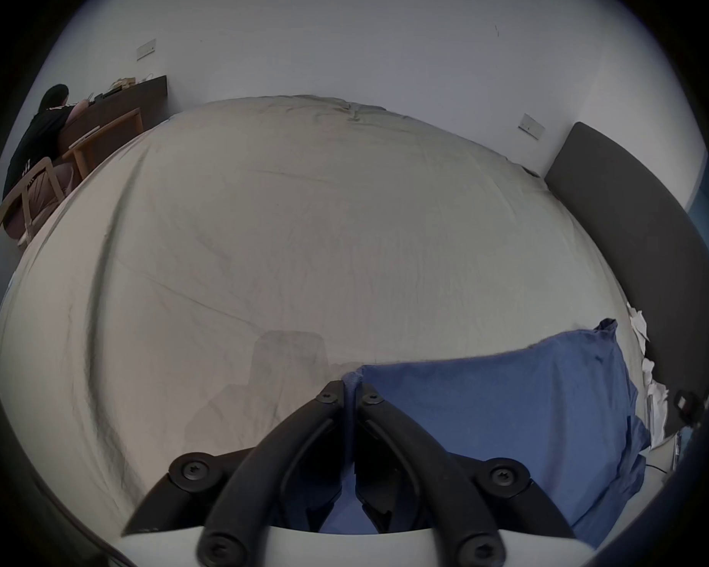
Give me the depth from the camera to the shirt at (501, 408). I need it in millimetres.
Roughly 141 mm.
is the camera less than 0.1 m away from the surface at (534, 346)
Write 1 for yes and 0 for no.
0
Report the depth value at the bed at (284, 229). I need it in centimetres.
Roughly 21.0 cm.
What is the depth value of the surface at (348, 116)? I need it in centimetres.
Roughly 57.8 cm.
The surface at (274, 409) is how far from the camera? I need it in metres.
Roughly 0.118 m.
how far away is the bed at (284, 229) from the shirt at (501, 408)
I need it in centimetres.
Roughly 26.7 cm.
